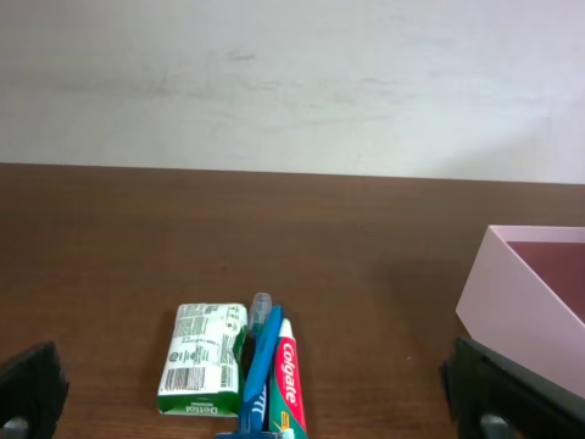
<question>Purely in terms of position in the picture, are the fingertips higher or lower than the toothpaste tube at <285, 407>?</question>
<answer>The fingertips are higher in the picture.</answer>
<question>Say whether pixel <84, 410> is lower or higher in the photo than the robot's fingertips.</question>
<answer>In the photo, pixel <84, 410> appears lower than the robot's fingertips.</answer>
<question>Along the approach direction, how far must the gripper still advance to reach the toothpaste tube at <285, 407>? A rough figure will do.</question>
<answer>Approx. 0.10 m.</answer>
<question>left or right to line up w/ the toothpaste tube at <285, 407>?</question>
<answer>The answer is right.</answer>
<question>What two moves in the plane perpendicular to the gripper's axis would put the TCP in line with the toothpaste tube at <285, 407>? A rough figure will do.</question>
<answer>Move 0.02 m right and 0.14 m down.</answer>
